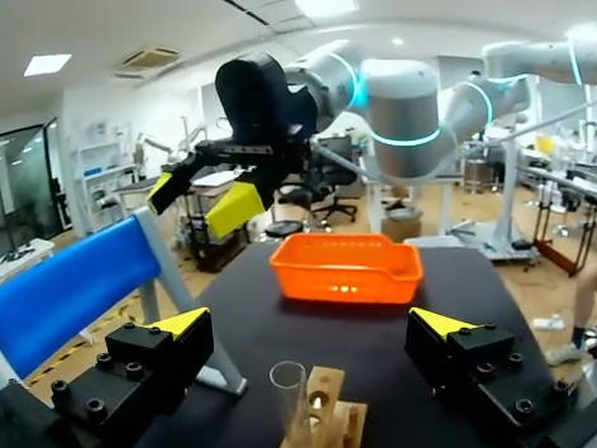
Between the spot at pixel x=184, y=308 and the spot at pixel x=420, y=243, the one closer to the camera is the spot at pixel x=184, y=308.
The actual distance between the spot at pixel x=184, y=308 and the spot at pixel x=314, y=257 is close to 40 centimetres.
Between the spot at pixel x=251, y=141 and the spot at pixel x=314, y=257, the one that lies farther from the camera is the spot at pixel x=314, y=257.
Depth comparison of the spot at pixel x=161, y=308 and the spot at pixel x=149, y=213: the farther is the spot at pixel x=161, y=308.
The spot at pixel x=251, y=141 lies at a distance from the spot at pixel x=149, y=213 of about 14 centimetres.
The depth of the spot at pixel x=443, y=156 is 34 centimetres.
